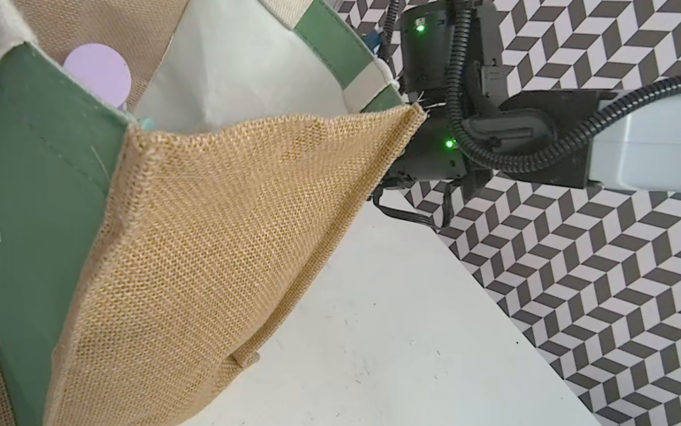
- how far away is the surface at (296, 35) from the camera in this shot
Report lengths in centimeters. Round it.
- It's roughly 33cm from the lens.
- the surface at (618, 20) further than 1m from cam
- No.
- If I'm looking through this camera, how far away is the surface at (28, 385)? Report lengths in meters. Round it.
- It's 0.22m away.
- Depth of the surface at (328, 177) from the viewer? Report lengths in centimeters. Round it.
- I'd estimate 22cm.
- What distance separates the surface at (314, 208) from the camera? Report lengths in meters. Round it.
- Depth: 0.23m.
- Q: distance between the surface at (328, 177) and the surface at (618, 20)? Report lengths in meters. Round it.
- Approximately 0.50m.
